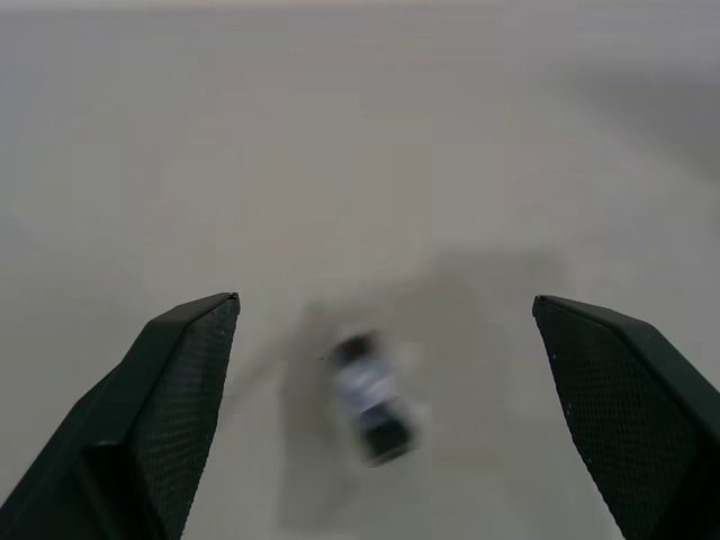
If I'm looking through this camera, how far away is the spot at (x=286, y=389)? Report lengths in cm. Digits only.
14.1
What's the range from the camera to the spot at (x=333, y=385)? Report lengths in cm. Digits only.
14.2
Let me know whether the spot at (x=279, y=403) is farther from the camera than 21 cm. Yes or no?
no
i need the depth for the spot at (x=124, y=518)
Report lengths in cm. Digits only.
6.1
